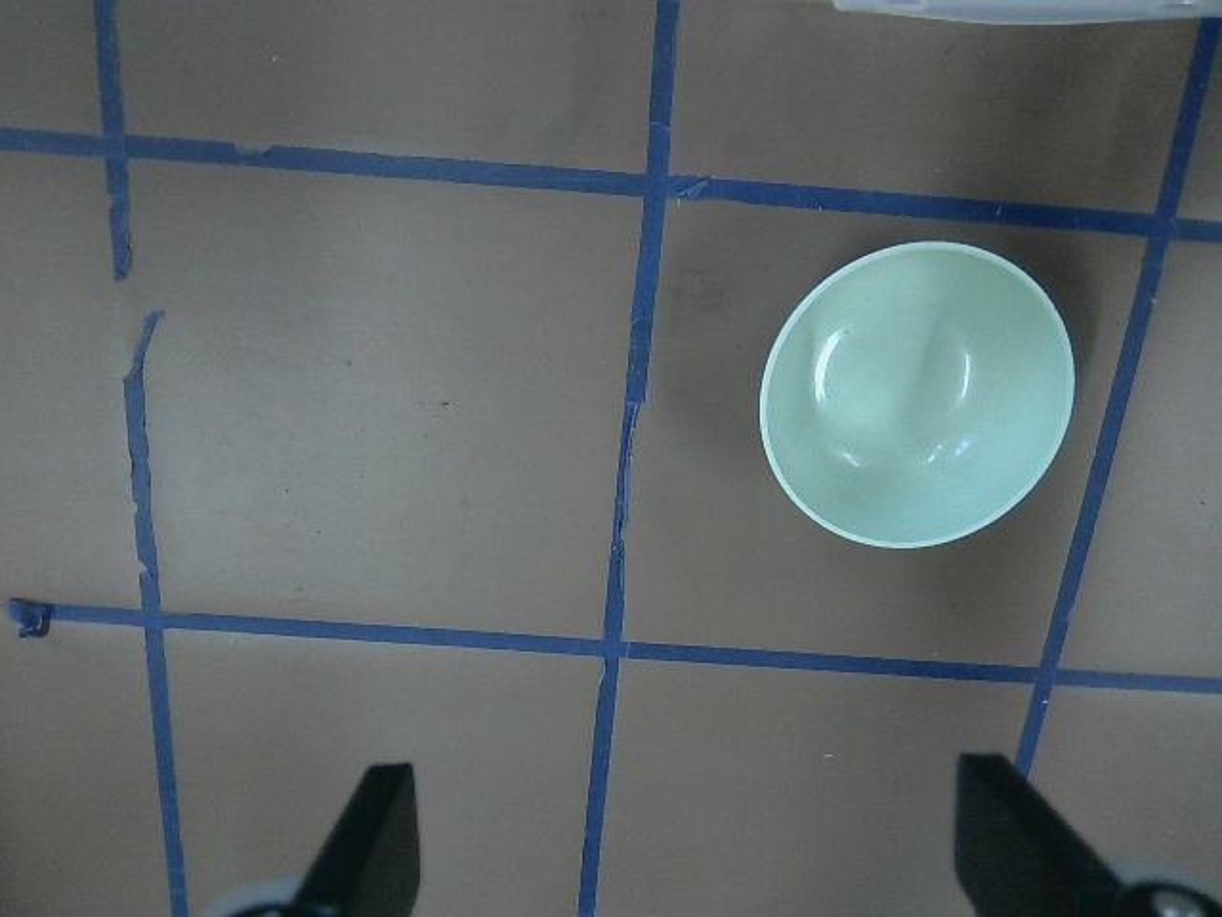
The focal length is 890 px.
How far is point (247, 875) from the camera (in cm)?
52.8
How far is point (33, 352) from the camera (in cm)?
43.1
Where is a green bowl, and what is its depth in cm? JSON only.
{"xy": [919, 390], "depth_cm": 43.3}
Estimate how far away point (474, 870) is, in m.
0.53
